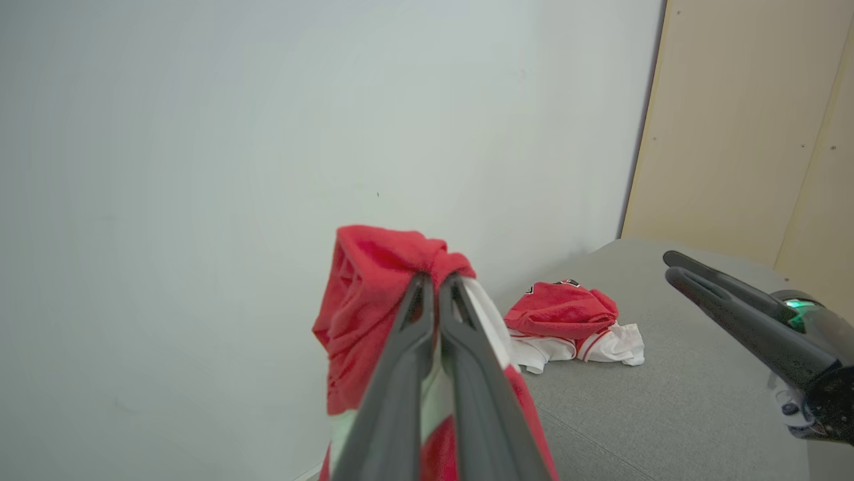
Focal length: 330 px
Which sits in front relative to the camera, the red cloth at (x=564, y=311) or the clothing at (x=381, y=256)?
The clothing.
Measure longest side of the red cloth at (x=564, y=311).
Looks like 16.3 cm.
